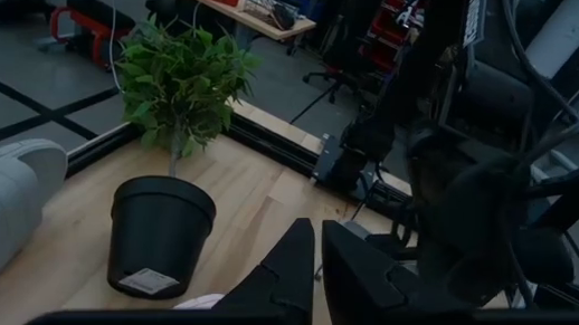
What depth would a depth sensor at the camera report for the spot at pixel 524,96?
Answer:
301 mm
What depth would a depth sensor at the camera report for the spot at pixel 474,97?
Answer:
298 mm
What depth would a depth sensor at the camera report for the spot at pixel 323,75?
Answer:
3980 mm
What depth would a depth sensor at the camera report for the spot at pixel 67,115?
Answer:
1958 mm
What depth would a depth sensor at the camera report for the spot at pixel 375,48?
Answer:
3618 mm
